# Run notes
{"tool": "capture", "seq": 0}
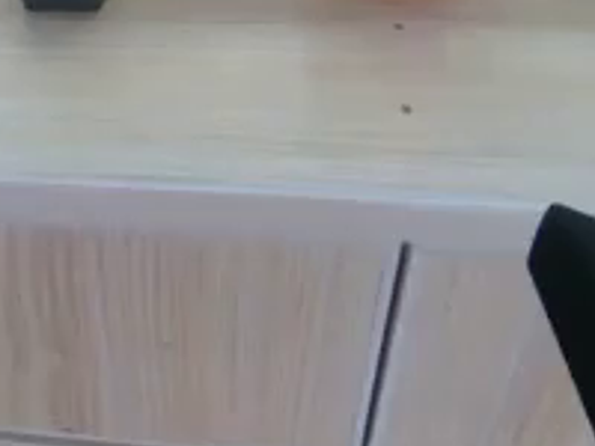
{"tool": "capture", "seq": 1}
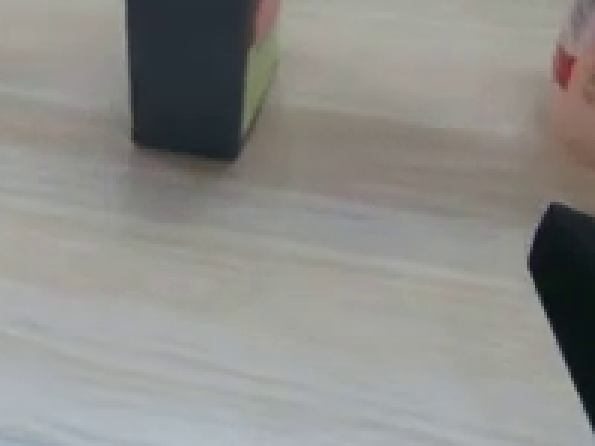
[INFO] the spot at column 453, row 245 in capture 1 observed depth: 11 inches
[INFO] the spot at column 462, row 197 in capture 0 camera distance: 13 inches
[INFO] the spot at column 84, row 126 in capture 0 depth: 14 inches
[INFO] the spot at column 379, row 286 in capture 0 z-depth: 14 inches
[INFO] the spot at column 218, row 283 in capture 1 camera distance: 11 inches
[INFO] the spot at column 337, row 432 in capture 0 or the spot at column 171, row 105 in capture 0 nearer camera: the spot at column 171, row 105 in capture 0
